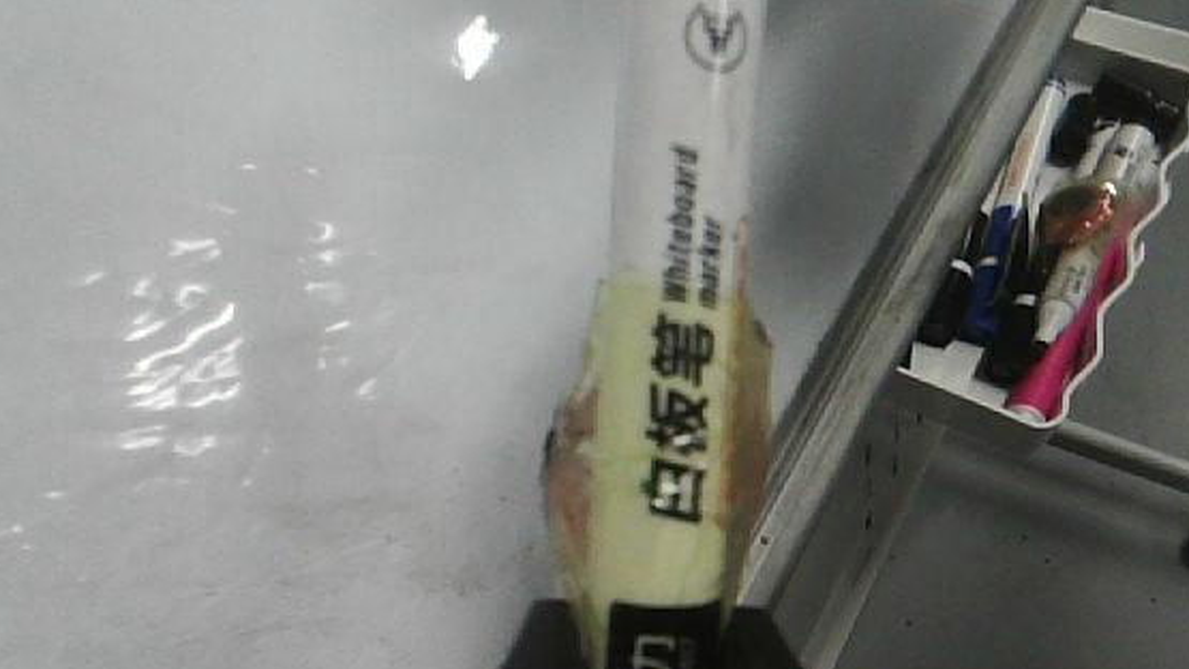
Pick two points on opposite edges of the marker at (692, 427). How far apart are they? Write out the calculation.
Physical size ≈ 2.3 cm
Opposite edges: (566, 409), (763, 438)
Size in the image = √((763 − 566)² + (438 − 409)²) = 199 px
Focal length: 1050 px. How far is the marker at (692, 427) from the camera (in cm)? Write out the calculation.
Depth = focal length × physical size ÷ size in the image = 1050 × 2.3 ÷ 199 = 12.1 cm
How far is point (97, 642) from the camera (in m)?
0.161
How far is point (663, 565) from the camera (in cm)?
11.2
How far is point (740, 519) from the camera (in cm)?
11.9
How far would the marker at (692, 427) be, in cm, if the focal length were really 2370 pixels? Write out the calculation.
Depth = focal length × physical size ÷ size in the image = 2370 × 2.3 ÷ 199 = 27.4 cm
